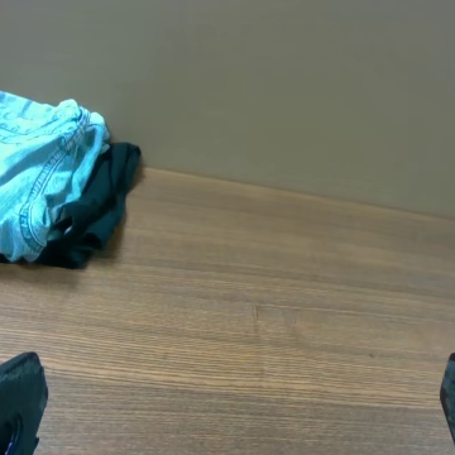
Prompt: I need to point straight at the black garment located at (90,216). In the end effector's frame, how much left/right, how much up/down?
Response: 0.15 m to the left, then 0.09 m down

